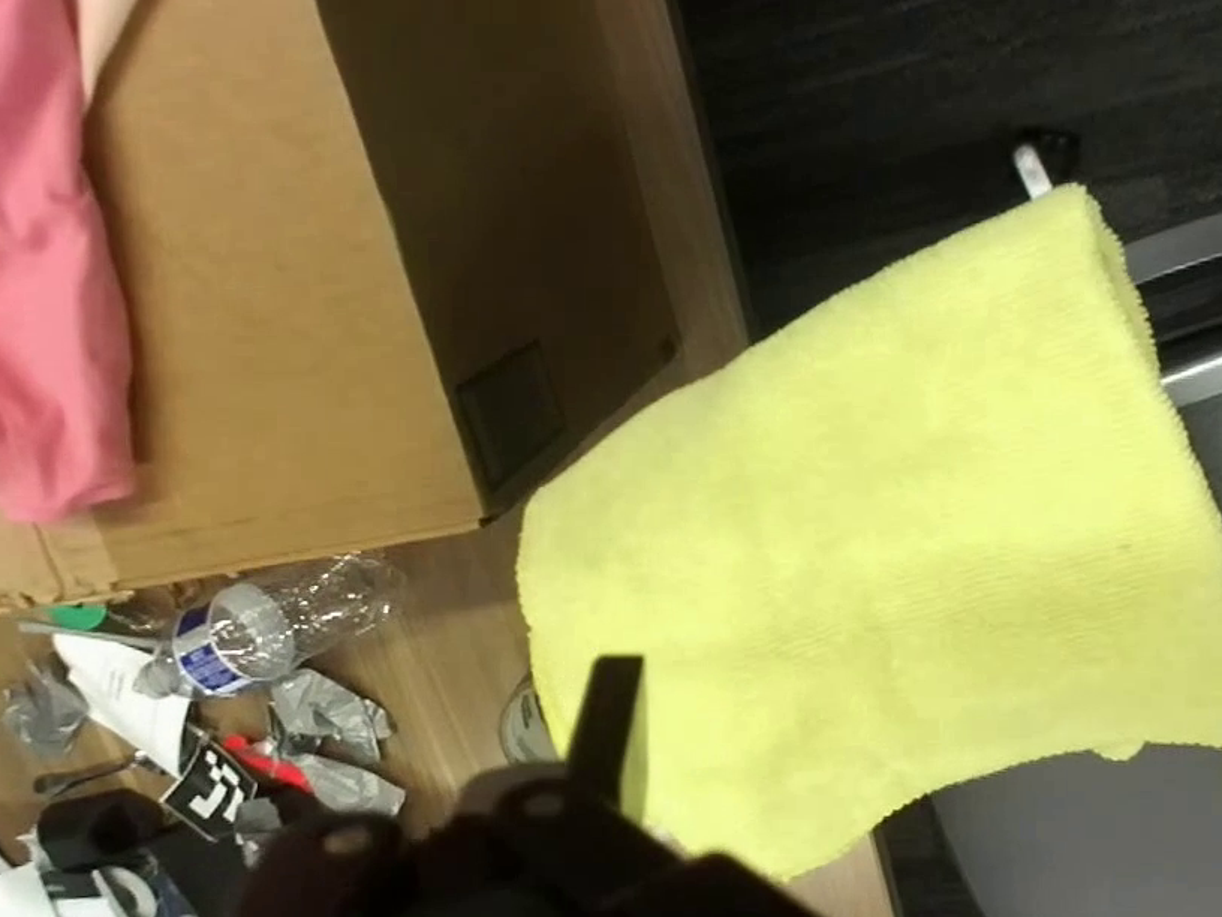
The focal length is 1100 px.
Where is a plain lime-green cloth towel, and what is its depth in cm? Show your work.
Location: (888, 537)
Opposite edges: (540, 697), (1188, 449)
Span in the image = sqrt((1188 - 540)**2 + (697 - 449)**2) = 694 px
Actual span ~ 16.4 cm
Depth = focal length * actual span / span in the image = 1100 * 16.4 / 694 = 26.0 cm
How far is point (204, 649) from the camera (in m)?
0.688
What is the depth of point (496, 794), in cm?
11.7
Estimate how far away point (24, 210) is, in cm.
34.2
